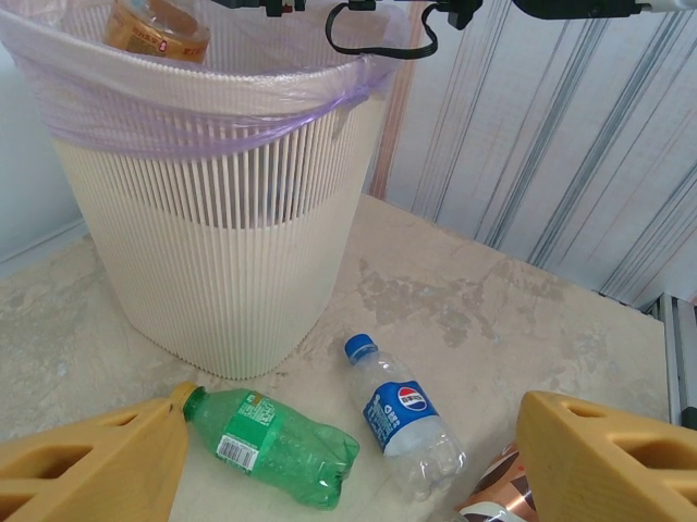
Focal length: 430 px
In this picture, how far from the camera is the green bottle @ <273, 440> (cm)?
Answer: 32.1 centimetres
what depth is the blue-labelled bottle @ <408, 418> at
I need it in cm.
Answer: 35.3 centimetres
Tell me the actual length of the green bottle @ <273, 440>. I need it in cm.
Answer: 14.3 centimetres
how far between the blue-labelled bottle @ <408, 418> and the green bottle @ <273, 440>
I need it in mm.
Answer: 112 millimetres
